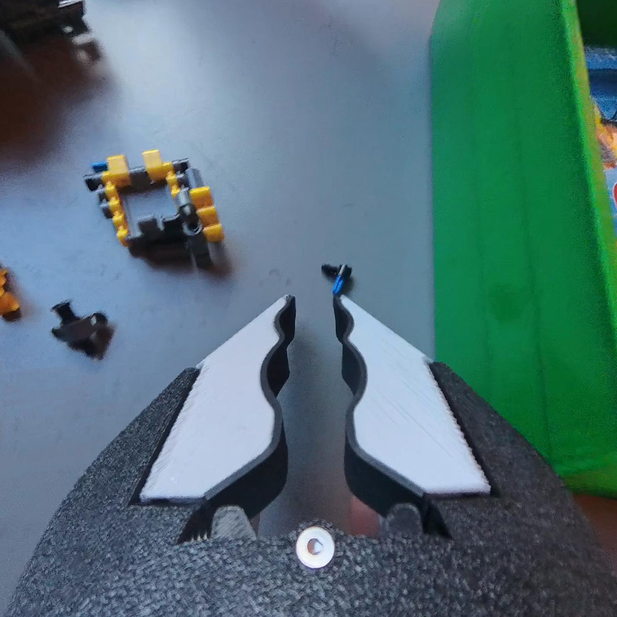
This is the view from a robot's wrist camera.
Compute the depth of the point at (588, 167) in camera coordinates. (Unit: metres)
0.077
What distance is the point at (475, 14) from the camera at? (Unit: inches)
6.4
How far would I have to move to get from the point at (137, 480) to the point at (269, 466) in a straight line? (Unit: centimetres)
2.5
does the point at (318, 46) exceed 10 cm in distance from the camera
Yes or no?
Yes
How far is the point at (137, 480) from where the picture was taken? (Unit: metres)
0.063
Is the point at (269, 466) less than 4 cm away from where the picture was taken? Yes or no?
No
